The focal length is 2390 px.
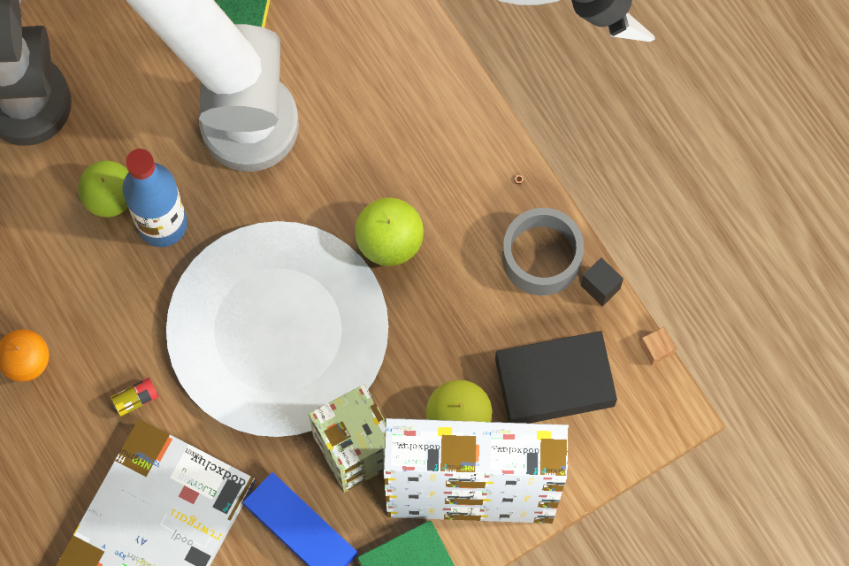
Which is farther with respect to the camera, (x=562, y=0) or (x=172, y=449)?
(x=562, y=0)

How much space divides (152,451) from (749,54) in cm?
145.6

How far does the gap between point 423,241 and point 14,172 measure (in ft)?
1.620

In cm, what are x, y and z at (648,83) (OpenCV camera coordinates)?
(35.5, -31.6, 377.9)

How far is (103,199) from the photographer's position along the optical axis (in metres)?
2.772

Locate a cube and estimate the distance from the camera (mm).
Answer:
(658, 346), 2753 mm

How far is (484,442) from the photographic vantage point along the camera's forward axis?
2.461m

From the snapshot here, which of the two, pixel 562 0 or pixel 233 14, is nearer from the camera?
pixel 233 14

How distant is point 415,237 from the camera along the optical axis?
2.758 metres

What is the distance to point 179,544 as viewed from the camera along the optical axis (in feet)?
8.865

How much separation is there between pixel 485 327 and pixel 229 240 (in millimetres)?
318

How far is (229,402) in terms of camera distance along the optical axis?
275.4 centimetres

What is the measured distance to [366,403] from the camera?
8.641 feet

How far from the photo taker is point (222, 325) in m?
2.786

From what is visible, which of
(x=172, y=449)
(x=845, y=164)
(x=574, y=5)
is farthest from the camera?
(x=845, y=164)

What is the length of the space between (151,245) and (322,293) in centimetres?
21.1

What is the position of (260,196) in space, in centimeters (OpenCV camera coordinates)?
(-19.5, -10.2, 283.2)

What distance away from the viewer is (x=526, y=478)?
2.466m
